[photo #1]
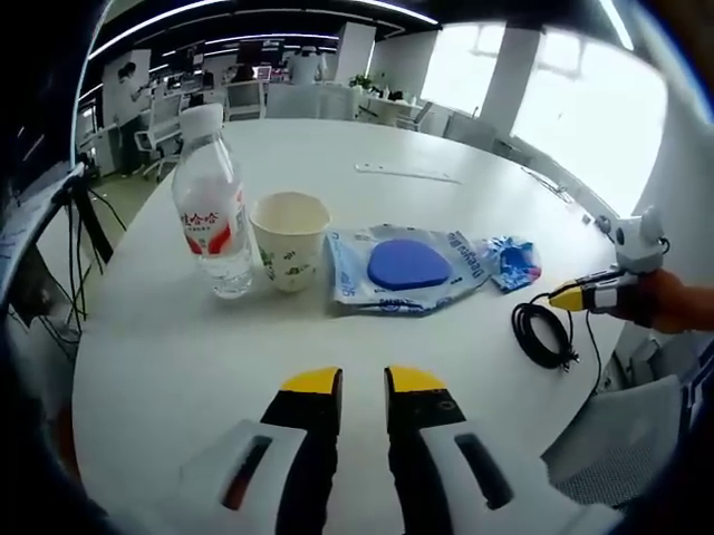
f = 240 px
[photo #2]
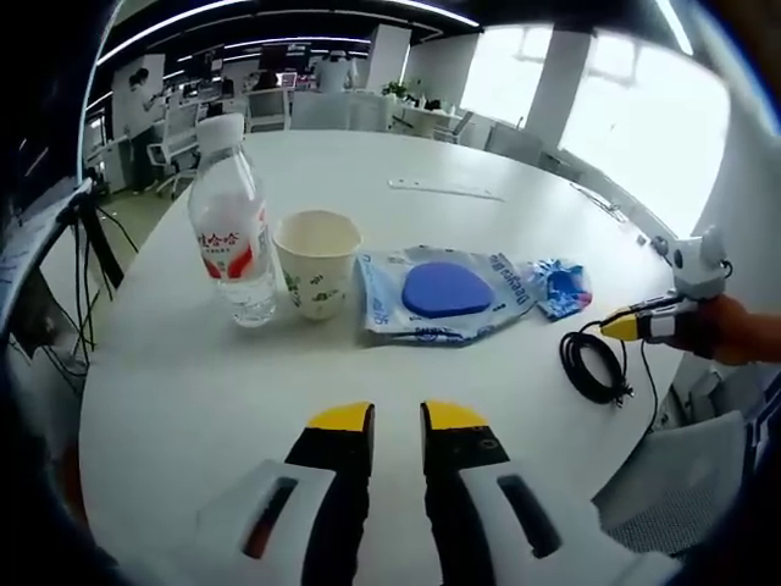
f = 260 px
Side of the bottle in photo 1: left.
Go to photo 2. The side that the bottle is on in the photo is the left.
